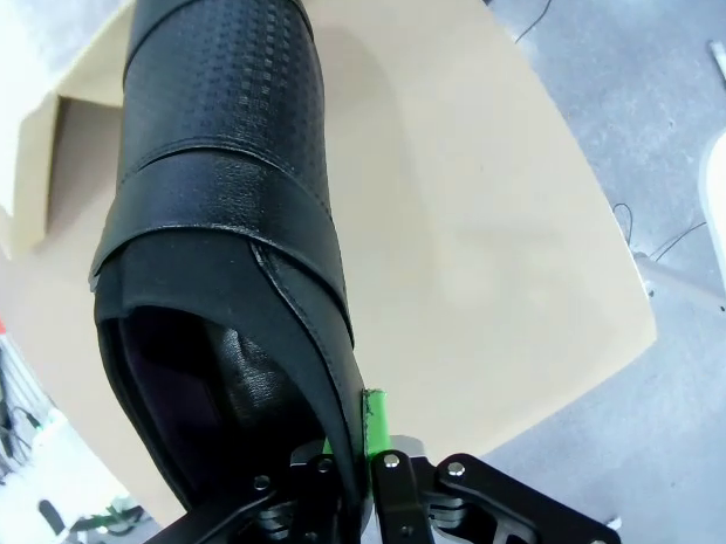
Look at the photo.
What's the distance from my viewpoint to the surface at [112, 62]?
Roughly 216 mm
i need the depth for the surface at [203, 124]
Roughly 97 mm
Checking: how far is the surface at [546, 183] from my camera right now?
Roughly 303 mm
